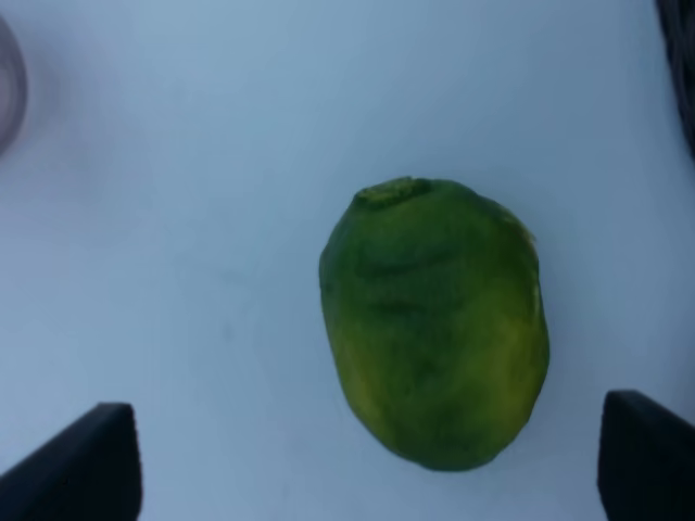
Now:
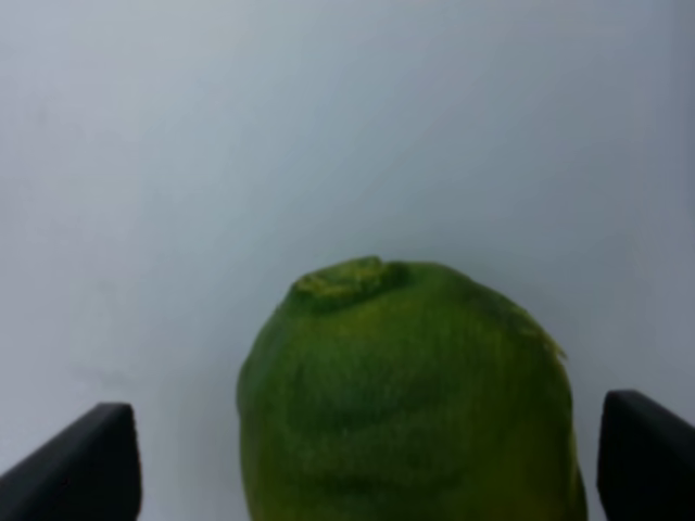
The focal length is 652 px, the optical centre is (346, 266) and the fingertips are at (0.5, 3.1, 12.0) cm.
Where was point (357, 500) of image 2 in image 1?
[399, 318]
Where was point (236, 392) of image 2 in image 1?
[319, 269]
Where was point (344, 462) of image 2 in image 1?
[391, 293]
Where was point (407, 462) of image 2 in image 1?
[429, 294]
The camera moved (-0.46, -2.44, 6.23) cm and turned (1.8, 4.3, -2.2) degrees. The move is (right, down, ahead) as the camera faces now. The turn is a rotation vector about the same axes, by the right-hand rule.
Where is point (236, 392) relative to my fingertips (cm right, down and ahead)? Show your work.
Same point in image 1: (319, 269)
Lens distortion: small
Corrected for the turn = (319, 269) rotated by (-1.8, -4.3, 2.2) degrees = (269, 288)
Parallax in y = 288 - 392 = -104 px
Pixels from centre = 288 - 266 = 22 px
Depth = (focal length × move down - pixels from centre × move ahead) / parallax = (652 × (-2.44) - 22 × 6.23) / (-104) = (-1590.88 - 137.06) / (-104) = -1727.94 / (-104) = 16.6 cm
Right of the camera = (x - centre x) × depth / focal length = (236 - 346) × 16.6 / 652 = -2.8 cm
Down from the camera = (y - centre y) × depth / focal length = (392 - 266) × 16.6 / 652 = 3.2 cm
From the fingertips = (right, down, depth) - fingertips = (-2.8, 3.2, 16.6) - (0.5, 3.1, 12.0) = (-3.3, 0.1, 4.6) cm
Would closing now pinch that exact spot? no
